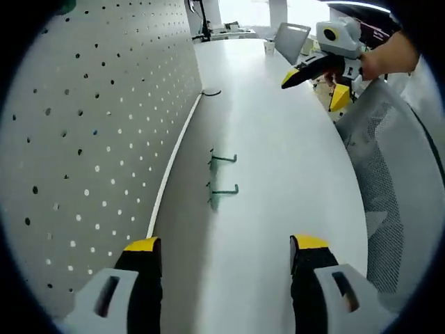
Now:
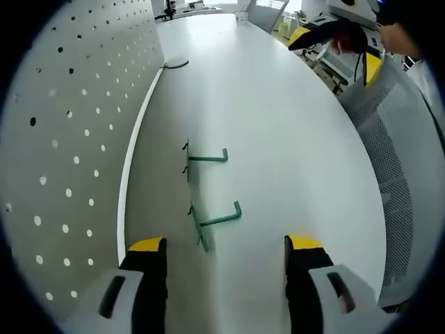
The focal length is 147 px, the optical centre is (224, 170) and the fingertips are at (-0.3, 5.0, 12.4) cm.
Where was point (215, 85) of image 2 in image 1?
[240, 110]
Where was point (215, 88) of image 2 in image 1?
[240, 112]
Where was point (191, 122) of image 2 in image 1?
[217, 136]
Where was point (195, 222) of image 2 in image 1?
[209, 190]
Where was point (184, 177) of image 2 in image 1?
[208, 166]
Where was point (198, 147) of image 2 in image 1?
[219, 152]
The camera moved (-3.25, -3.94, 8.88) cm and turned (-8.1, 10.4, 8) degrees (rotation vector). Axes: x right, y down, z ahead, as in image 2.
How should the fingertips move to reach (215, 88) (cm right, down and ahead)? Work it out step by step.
In image 1: (240, 112)
Lens distortion: too large to triangulate
Depth by eye: about 20.4 cm
Right of the camera: about -1.3 cm
Down from the camera: about -12.8 cm
Offset = (right, down, depth) - fingertips = (-1.3, -12.8, 20.4) - (-0.3, 5.0, 12.4) = (-1.0, -17.8, 8.0) cm
If I closed now, would that point be between the fingertips? no
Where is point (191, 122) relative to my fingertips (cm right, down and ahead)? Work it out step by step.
In image 1: (217, 136)
Lens distortion: small
With the camera's turn undone = (217, 136) rotated by (8.1, -10.4, -8) degrees = (182, 115)
Shift in x = 182 - 191 = -9 px, too small to triangulate
Depth by eye: about 17.4 cm
Right of the camera: about -4.1 cm
Down from the camera: about -5.9 cm
Offset = (right, down, depth) - fingertips = (-4.1, -5.9, 17.4) - (-0.3, 5.0, 12.4) = (-3.8, -10.9, 5.0) cm
If I closed now, would that point be between the fingertips? no
